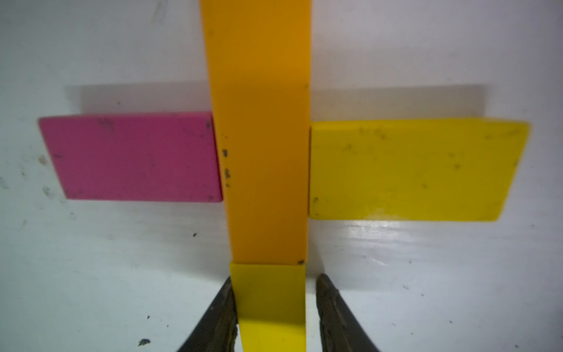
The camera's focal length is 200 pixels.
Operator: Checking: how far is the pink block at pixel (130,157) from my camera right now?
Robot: The depth of the pink block at pixel (130,157) is 67 millimetres.
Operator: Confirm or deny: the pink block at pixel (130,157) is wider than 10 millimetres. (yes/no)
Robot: yes
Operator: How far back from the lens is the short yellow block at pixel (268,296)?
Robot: The distance between the lens and the short yellow block at pixel (268,296) is 80 millimetres.
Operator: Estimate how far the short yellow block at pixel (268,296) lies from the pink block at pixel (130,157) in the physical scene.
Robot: The straight-line distance between the pink block at pixel (130,157) and the short yellow block at pixel (268,296) is 71 millimetres.
